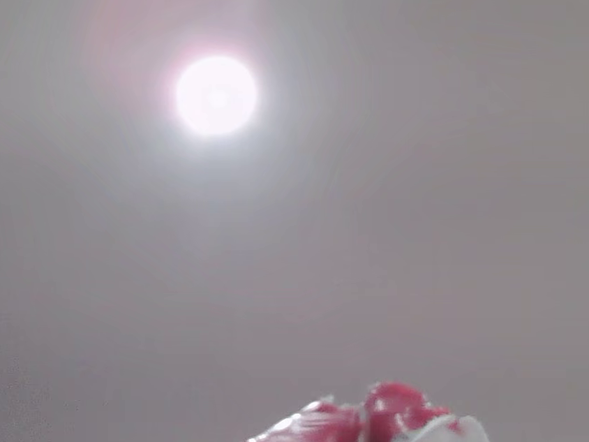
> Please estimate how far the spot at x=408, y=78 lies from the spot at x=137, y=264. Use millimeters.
418 mm
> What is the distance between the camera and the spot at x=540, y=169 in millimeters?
I'd estimate 1078 mm.
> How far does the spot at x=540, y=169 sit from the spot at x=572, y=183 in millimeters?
Around 48 mm.
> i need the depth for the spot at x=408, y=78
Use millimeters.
I'd estimate 1095 mm.
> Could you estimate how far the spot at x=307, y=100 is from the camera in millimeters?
The camera is 1088 mm from the spot at x=307, y=100.
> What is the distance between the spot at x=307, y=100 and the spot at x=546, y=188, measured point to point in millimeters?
About 327 mm.
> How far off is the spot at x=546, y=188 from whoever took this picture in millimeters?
1074 mm or so.
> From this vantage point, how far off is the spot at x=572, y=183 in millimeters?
Looks like 1076 mm.
